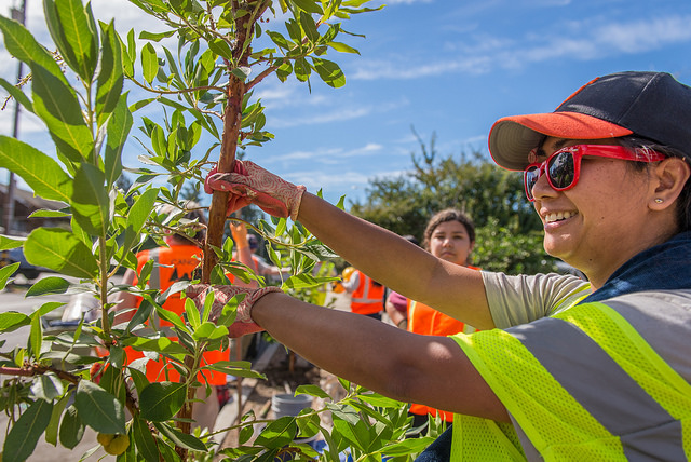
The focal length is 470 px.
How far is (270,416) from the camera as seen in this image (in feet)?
16.5

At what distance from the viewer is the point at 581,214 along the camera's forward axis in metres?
1.20

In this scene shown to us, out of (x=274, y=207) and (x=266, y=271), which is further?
(x=266, y=271)

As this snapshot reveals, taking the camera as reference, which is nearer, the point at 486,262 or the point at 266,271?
the point at 266,271

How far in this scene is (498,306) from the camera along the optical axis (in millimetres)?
1536

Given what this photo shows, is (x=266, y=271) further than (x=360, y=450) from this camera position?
Yes

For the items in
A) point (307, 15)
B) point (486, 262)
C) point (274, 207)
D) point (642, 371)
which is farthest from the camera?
point (486, 262)

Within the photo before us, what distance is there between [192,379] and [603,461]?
84 centimetres

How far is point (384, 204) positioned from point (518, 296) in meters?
16.7

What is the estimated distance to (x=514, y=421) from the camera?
896 mm

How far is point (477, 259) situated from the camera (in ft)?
27.2

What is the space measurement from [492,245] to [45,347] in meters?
8.40

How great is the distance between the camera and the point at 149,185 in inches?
47.7

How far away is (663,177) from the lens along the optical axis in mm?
1161

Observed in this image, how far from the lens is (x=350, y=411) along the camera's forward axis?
126 centimetres

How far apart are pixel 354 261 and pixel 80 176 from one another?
0.95m

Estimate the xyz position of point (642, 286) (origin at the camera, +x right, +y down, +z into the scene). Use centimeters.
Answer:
(63, 12, 99)

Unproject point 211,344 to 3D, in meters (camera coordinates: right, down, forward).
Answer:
(-0.28, 0.23, 0.96)

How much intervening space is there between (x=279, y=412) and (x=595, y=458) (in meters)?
3.23

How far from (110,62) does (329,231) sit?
0.81 m

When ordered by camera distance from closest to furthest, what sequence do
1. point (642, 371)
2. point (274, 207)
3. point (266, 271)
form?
point (642, 371), point (274, 207), point (266, 271)

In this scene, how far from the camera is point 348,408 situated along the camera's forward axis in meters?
1.29

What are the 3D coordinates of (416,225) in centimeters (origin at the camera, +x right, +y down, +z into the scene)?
(270, -23, 1781)
